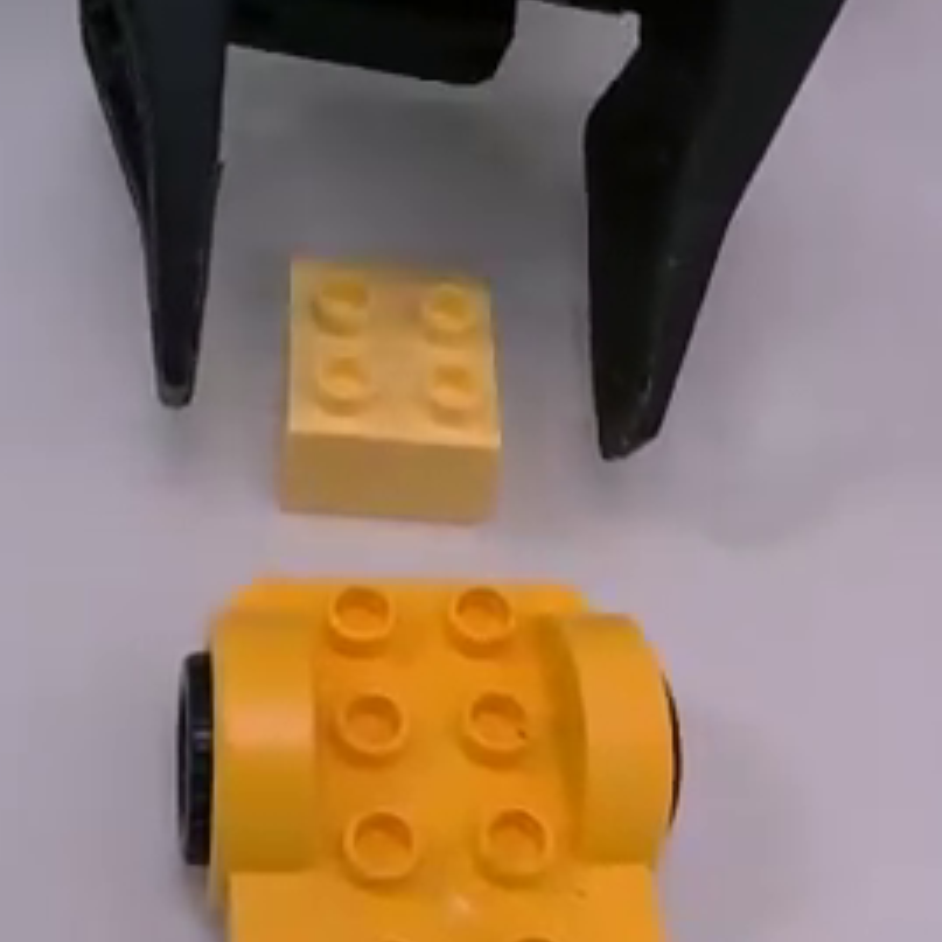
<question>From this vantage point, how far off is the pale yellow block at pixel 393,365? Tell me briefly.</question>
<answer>21.0 cm or so.</answer>
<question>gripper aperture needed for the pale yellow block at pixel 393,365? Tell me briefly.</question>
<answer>roughly 3.1 cm</answer>
